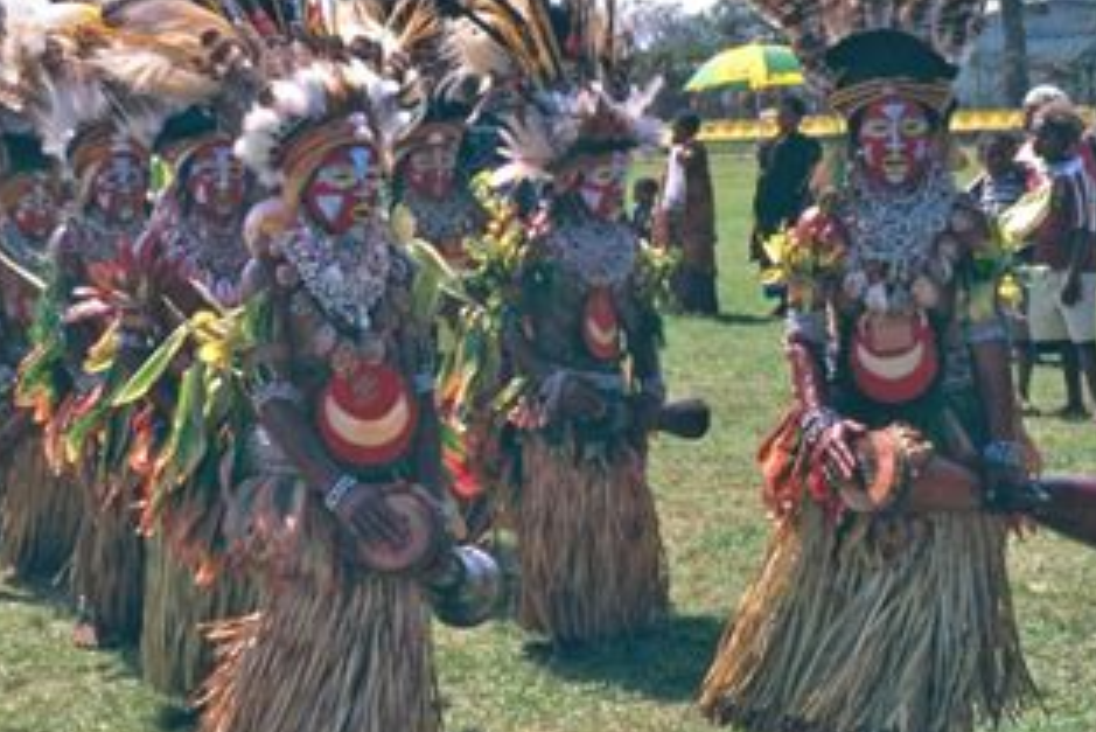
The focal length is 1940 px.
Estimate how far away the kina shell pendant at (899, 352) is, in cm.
558.6
